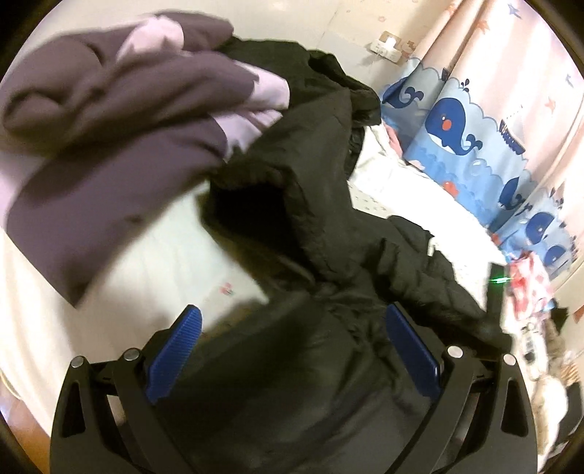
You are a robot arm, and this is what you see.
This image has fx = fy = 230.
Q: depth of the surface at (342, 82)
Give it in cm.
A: I'd estimate 47.1 centimeters.
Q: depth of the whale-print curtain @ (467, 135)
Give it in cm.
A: I'd estimate 70.7 centimeters.
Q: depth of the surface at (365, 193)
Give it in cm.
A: I'd estimate 60.0 centimeters.
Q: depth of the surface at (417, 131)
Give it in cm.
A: I'd estimate 81.9 centimeters.
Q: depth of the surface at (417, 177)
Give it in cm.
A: I'd estimate 80.4 centimeters.
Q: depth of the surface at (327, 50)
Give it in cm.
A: I'd estimate 82.1 centimeters.
